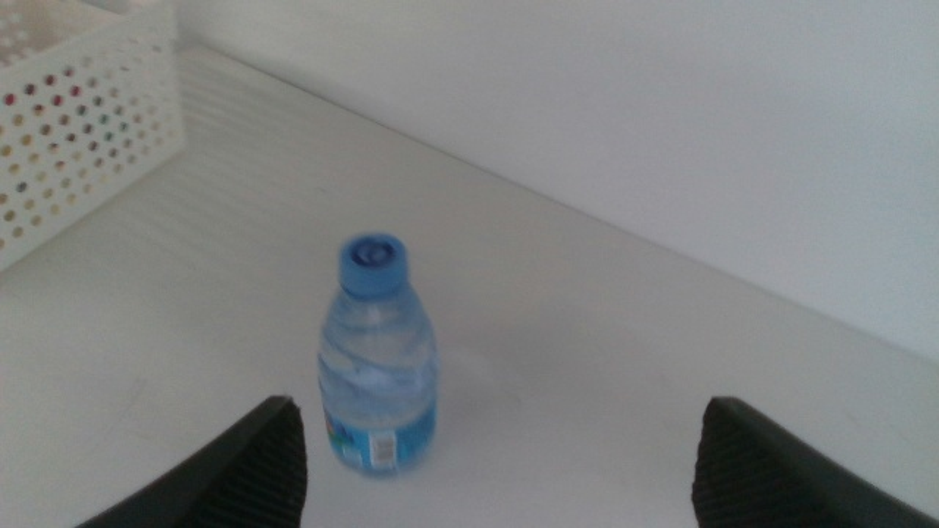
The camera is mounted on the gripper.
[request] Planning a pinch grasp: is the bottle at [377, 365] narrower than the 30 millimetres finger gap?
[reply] No
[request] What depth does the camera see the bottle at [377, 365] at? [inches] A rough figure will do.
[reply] Approx. 13 inches
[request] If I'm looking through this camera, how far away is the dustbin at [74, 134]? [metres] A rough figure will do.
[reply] Approx. 0.49 metres
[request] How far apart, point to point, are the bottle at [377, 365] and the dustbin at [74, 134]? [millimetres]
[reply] Approx. 337 millimetres
